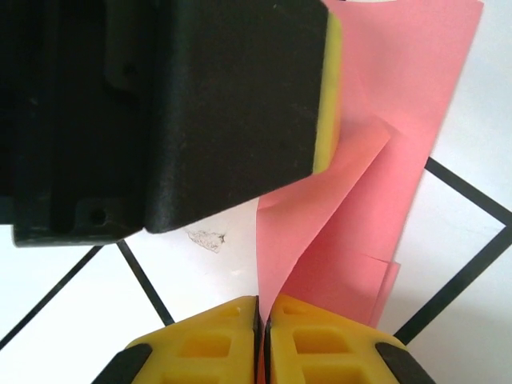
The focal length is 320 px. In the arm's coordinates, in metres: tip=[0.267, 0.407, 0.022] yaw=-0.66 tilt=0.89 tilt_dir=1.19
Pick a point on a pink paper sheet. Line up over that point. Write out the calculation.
Pink paper sheet: pixel (406, 47)
Spot straight below the gripper: (272, 312)
Error right in the image ≈ 0.055 m
Error up in the image ≈ 0.088 m
Image right, in the arm's axes = (cos(yaw), sin(yaw)) = (cos(-0.66), sin(-0.66)) = (0.790, -0.613)
Image up, in the arm's axes = (-sin(yaw), cos(yaw)) = (0.613, 0.790)
Move = error right * image right + error up * image up = 0.055 * (0.790, -0.613) + 0.088 * (0.613, 0.790) = (0.097, 0.036) m
New position = tip + move = (0.267, 0.407) + (0.097, 0.036) = (0.364, 0.443) m
Distance to move = sqrt(0.097^2 + 0.036^2) = 0.103 m
Lined up already (within 0.02 m)? 0.103 >= 0.02, so no
